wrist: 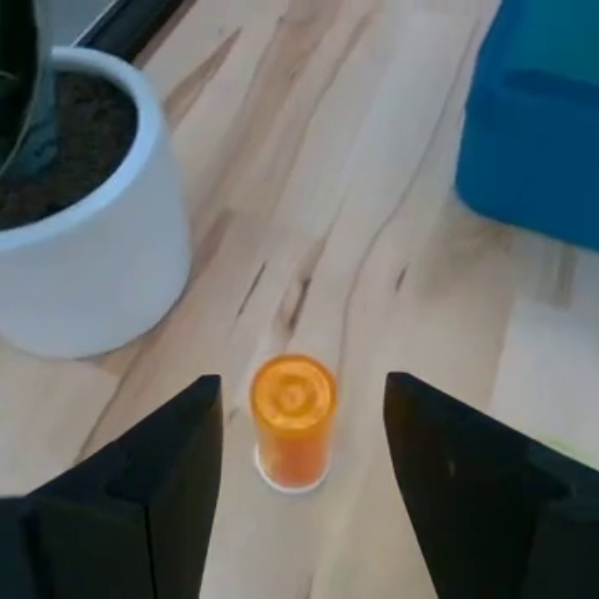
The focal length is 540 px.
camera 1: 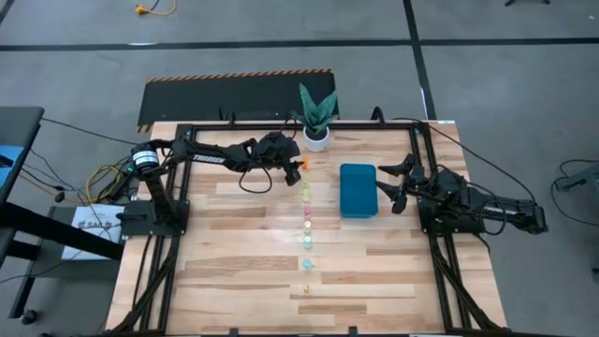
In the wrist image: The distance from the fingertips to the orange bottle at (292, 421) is 28mm.
